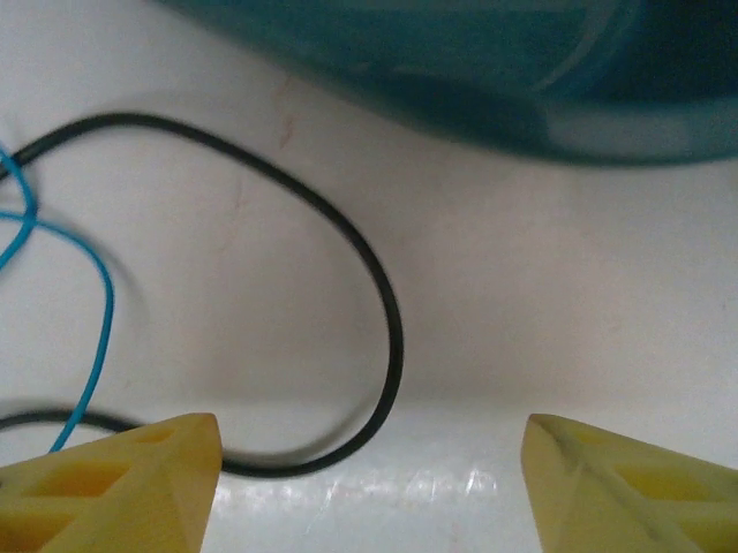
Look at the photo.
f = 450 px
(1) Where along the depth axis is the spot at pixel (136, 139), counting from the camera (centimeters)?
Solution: I'd say 10.4cm.
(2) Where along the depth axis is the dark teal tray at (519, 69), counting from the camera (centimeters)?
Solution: I'd say 10.0cm.
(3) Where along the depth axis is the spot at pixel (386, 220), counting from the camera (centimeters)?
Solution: I'd say 10.7cm.
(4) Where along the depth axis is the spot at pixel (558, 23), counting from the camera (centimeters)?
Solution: I'd say 9.8cm.
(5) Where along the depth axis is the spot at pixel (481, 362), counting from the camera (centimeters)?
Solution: I'd say 11.1cm.
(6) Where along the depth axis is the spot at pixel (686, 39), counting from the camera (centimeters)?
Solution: I'd say 9.5cm.
